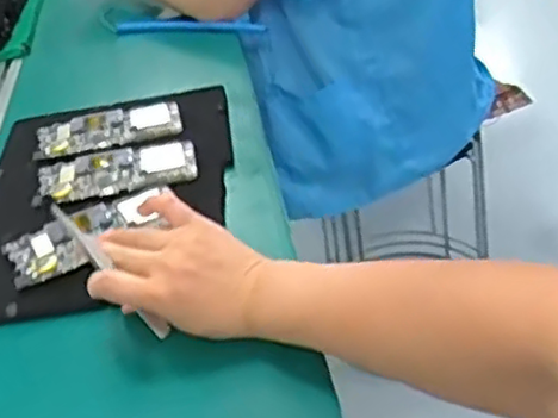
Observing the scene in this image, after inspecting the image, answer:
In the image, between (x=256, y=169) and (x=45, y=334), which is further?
(x=256, y=169)

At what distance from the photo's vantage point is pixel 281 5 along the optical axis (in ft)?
3.356

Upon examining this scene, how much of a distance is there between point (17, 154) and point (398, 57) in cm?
52.6

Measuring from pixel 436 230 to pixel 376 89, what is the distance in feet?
1.897

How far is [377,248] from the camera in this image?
1674 mm

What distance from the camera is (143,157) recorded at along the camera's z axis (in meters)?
0.750

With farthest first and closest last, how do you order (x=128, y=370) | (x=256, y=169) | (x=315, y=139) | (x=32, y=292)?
1. (x=315, y=139)
2. (x=256, y=169)
3. (x=32, y=292)
4. (x=128, y=370)

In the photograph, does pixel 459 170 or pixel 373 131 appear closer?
pixel 373 131

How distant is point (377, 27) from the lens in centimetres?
102.7

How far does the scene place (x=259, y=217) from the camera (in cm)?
70.2

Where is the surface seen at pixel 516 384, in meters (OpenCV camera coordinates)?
(0.115, 0.085, 0.390)

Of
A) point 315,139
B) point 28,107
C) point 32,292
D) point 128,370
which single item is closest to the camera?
point 128,370

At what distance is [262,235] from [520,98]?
2.175 feet

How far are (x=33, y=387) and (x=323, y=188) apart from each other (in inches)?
25.59

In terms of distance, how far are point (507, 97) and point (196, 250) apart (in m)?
0.815

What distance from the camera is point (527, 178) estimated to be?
1.998 m

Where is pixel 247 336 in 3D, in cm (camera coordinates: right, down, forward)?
(-2.2, 8.8, 54.2)

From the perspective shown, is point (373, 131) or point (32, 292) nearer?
point (32, 292)

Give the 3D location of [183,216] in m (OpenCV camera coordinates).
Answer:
(-0.068, 0.005, 0.554)

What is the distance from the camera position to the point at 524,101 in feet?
3.944

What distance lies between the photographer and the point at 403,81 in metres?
1.063

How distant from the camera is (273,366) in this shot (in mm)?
531

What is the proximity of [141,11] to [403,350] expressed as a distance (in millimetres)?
818
